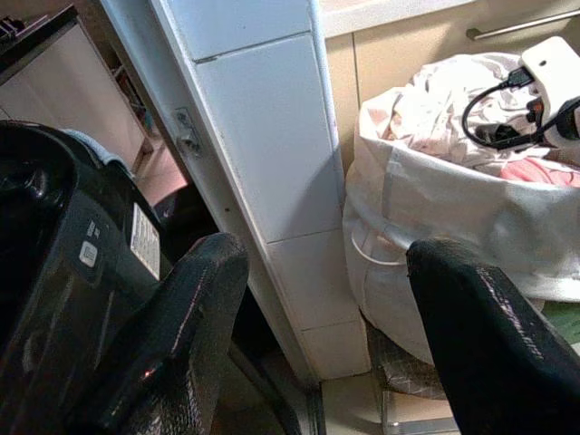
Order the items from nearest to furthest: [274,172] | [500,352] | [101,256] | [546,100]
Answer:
[500,352] → [101,256] → [546,100] → [274,172]

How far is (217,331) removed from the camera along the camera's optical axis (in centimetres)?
7.7

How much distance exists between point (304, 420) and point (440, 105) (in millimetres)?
738

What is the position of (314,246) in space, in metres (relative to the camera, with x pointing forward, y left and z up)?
(0.562, -0.031, -0.037)

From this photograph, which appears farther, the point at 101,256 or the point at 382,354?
the point at 382,354

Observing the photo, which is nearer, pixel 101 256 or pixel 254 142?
pixel 101 256

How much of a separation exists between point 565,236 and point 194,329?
1.179 feet

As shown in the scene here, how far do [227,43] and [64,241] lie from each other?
0.229 m

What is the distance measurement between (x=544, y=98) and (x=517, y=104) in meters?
0.154

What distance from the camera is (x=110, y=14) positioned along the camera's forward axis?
31.3cm

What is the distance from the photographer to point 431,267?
0.089 m

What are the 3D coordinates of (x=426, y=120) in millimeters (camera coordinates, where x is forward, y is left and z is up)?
(515, -187, 143)

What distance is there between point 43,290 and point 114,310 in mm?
60

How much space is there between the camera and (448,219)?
13.91 inches

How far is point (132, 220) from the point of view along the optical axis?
33.6 centimetres

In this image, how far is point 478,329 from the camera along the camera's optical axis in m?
0.067

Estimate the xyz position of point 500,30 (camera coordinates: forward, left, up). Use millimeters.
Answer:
(580, -332, 308)

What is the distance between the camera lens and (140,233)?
34.4 centimetres

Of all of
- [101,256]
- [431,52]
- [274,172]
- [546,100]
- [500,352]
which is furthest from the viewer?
[431,52]

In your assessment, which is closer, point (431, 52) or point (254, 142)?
point (254, 142)

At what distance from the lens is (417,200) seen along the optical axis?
364 millimetres

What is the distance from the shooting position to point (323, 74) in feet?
1.248

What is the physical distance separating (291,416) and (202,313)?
88.3 cm
